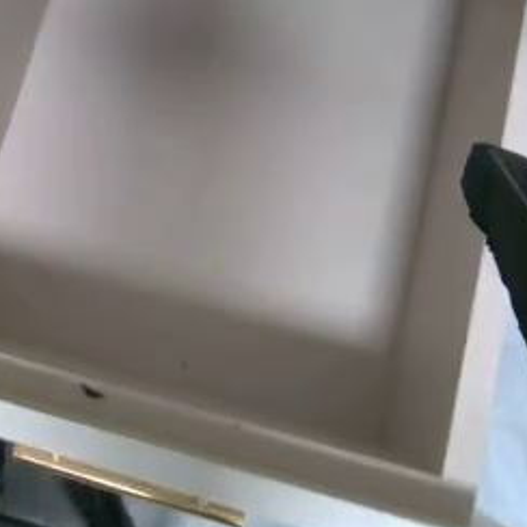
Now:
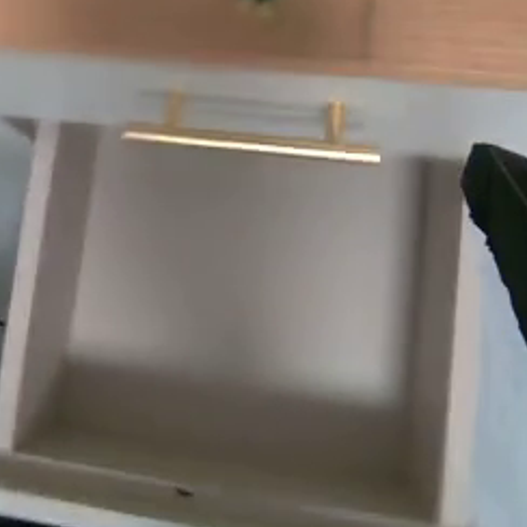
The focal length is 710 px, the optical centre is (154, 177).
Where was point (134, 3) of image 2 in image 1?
out of view
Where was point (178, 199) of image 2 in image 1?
[144, 64]
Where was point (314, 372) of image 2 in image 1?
[285, 296]
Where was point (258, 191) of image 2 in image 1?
[244, 67]
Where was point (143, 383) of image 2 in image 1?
[65, 282]
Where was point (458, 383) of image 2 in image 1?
[490, 292]
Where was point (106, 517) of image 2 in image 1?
out of view
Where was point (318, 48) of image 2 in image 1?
out of view
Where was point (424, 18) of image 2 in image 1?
out of view
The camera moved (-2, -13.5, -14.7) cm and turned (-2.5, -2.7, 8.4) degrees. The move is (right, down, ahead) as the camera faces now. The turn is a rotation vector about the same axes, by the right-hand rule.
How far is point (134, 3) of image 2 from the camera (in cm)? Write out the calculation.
Match in image 1: out of view, so can't triangulate
Estimated depth: about 30.6 cm
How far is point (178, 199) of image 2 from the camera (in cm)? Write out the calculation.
Match in image 1: (144, 64)
Lens distortion: small
With the camera's turn undone = (144, 64) rotated by (2.5, 2.7, -8.4) degrees = (159, 32)
Shift in y = 32 - 199 = -167 px
Pixels from centre = 32 - 177 = -145 px
Depth = (focal length * move down - pixels from centre * move ahead) / shift = (710 * (-13.5) - (-145) * (-14.7)) / (-167) = (-9585 - 2131.5) / (-167) = -11716.5 / (-167) = 70.2 cm
